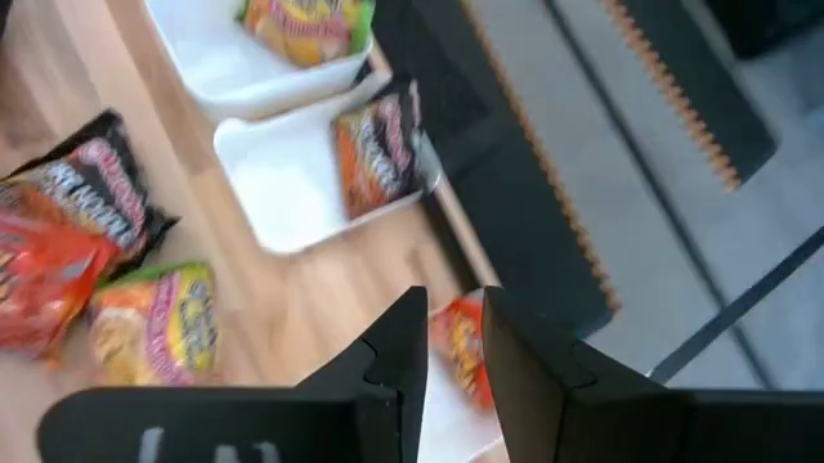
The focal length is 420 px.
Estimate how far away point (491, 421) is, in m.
0.425
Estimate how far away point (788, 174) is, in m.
2.094
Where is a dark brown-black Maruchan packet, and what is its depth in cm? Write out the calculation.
Location: (79, 187)
Opposite edges: (52, 150), (131, 269)
Span in the image = sqrt((131 - 52)^2 + (269 - 150)^2) = 143 px
Actual span ≈ 13.3 cm
Distance = focal length * actual span / span in the image = 420 * 13.3 / 143 = 39.1 cm
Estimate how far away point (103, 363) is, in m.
0.359
